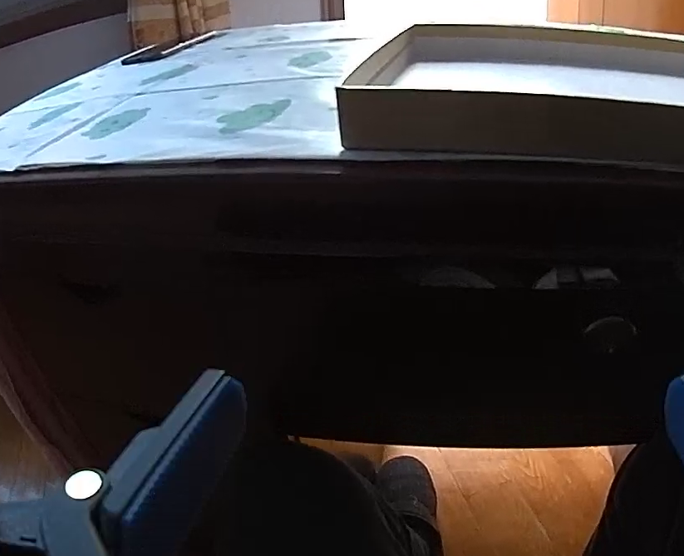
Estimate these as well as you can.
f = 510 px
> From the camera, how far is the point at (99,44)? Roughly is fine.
~105 centimeters
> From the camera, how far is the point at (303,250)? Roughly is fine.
~25 centimeters
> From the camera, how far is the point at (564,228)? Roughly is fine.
~21 centimeters
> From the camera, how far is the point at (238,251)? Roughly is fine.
~26 centimeters
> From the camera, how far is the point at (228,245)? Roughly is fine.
~26 centimeters
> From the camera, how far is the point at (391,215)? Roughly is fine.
~23 centimeters
